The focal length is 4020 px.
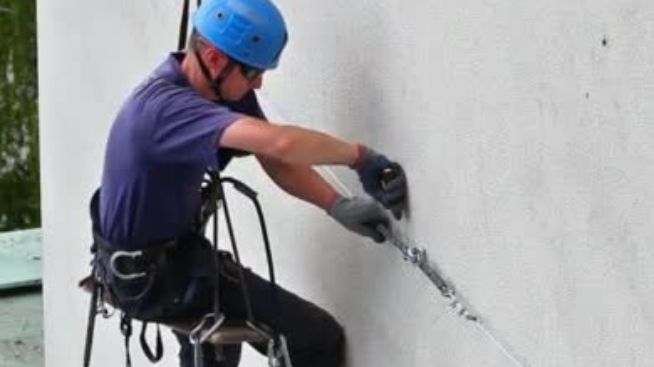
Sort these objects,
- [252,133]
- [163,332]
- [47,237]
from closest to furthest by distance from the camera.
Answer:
[252,133] < [163,332] < [47,237]

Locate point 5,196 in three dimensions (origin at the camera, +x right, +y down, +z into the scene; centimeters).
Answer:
(-297, 12, 3722)

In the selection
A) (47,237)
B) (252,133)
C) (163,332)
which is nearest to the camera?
(252,133)

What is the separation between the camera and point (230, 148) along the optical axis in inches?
400

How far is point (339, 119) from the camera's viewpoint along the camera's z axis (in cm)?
1082

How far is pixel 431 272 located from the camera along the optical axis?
9.49m

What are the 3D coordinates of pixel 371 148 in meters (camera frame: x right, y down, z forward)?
(0.11, -0.09, 10.26)

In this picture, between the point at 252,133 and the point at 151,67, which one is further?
the point at 151,67

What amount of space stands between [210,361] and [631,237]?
5.09 metres

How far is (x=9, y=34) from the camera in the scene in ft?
120

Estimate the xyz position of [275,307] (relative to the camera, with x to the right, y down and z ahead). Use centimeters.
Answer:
(-14, 34, 1104)

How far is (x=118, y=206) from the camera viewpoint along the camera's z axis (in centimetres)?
1097

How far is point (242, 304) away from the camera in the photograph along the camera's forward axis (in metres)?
11.2

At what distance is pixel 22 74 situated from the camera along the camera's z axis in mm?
36992

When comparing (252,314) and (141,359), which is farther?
(141,359)

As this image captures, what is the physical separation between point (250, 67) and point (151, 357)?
1294mm

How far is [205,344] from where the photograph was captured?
1233 cm

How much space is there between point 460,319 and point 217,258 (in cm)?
179

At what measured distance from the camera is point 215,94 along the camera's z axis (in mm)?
10635

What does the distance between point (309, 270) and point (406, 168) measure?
6.39 ft

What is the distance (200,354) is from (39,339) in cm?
1001

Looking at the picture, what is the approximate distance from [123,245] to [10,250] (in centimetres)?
1246

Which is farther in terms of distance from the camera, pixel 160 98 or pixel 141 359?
pixel 141 359
